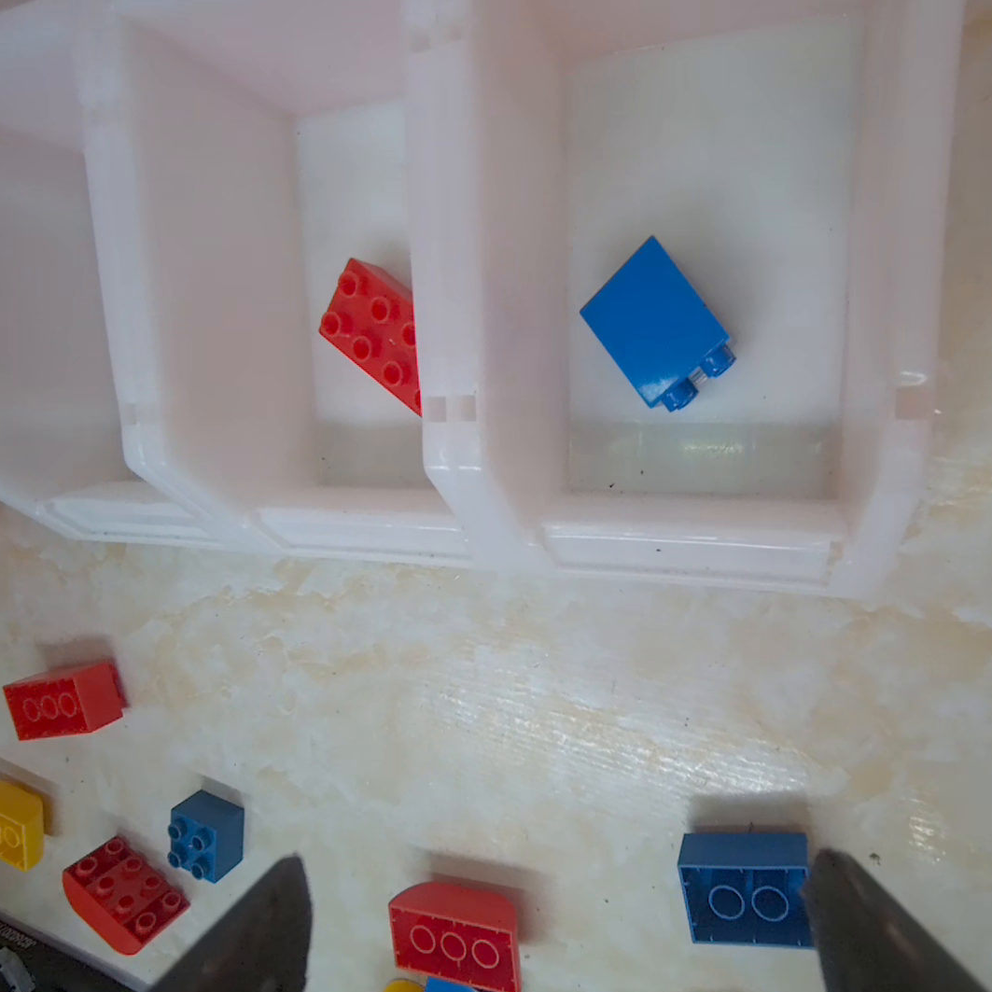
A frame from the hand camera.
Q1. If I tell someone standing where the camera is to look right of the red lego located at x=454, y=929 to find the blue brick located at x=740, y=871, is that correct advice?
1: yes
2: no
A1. 1

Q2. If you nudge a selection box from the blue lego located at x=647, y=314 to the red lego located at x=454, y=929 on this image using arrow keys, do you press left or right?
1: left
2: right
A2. 1

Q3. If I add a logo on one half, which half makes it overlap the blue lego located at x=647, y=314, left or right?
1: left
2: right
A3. 2

